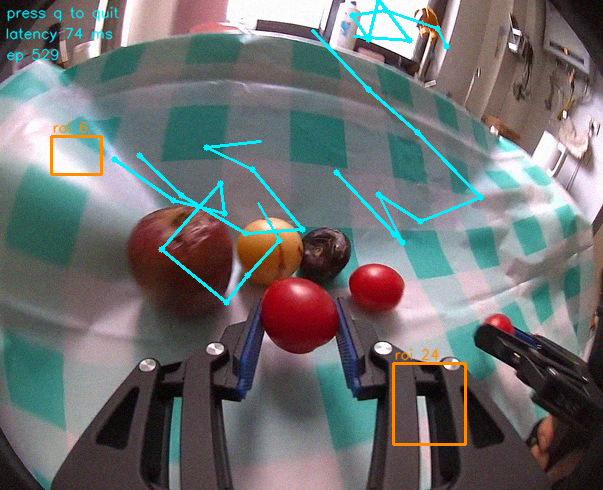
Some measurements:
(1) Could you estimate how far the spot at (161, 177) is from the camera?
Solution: It's 164 mm away.
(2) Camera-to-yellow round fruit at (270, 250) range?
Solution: It's about 137 mm away.
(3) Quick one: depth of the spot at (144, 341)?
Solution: It's 111 mm away.
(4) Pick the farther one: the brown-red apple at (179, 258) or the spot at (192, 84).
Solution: The spot at (192, 84) is the more distant one.
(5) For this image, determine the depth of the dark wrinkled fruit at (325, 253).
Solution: The dark wrinkled fruit at (325, 253) sits about 159 mm away.
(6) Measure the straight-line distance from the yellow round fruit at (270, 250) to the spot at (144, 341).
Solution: I get 99 mm.
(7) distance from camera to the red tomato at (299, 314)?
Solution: It's 100 mm away.
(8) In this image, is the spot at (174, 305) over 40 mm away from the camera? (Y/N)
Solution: Y
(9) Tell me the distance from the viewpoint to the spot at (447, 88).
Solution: The spot at (447, 88) sits about 708 mm away.
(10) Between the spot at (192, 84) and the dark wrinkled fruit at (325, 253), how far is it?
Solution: Estimated: 201 mm.
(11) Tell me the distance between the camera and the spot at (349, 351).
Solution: 80 mm.
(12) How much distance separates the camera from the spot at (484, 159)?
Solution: 296 mm.
